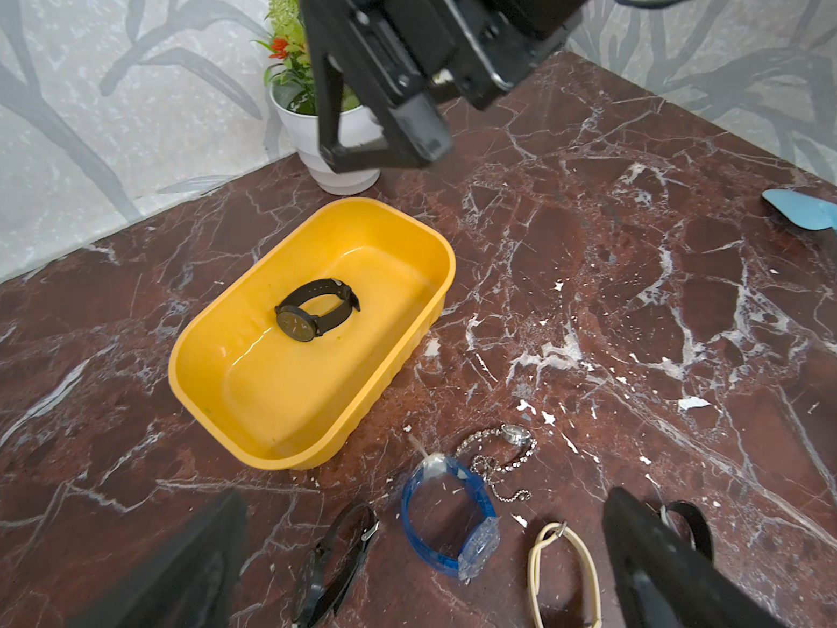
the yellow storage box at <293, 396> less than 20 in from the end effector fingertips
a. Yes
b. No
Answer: a
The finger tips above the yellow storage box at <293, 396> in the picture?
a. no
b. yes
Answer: a
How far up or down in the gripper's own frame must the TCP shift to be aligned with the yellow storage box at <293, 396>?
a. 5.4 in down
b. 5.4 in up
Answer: a
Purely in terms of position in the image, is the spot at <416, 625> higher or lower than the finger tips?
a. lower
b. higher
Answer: a
